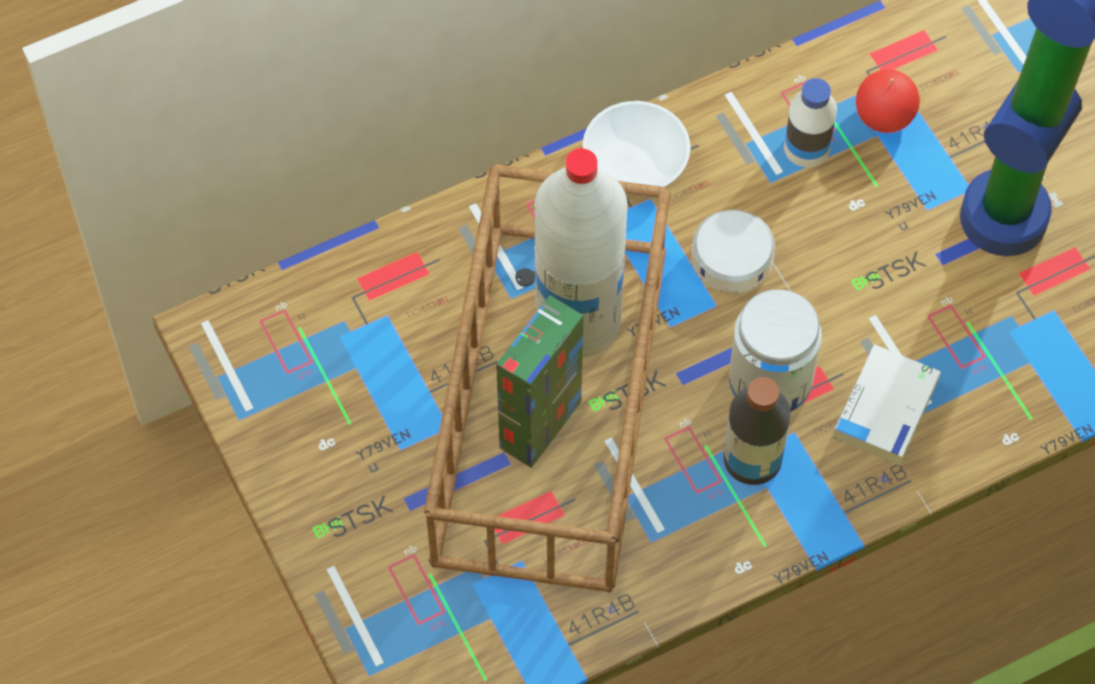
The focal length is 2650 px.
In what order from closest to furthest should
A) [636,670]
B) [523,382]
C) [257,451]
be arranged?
[523,382] < [257,451] < [636,670]

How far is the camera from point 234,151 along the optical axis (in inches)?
118.34

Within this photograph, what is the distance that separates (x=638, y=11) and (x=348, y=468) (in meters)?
0.799

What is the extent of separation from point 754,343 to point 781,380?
5.3cm

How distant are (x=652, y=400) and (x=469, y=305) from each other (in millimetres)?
227

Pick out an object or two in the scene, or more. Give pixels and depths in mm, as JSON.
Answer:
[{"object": "bowl", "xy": [639, 143], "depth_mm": 2827}, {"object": "box", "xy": [540, 381], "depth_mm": 2512}]

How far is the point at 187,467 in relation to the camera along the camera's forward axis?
3.408 m

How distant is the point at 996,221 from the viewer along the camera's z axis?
2745mm

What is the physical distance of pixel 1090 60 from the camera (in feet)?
9.452

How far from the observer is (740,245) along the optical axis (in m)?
2.732

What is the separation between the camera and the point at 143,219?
3031mm

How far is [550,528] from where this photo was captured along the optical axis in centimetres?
248.1

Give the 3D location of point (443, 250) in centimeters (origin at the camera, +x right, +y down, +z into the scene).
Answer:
(-10.9, -9.6, 277.0)

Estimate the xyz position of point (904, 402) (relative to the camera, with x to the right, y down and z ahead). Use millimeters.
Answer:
(359, 61, 2662)

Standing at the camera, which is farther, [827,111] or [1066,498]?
[1066,498]

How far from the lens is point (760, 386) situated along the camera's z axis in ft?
8.292

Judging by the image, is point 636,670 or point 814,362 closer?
point 814,362

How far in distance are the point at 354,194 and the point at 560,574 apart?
2.571ft
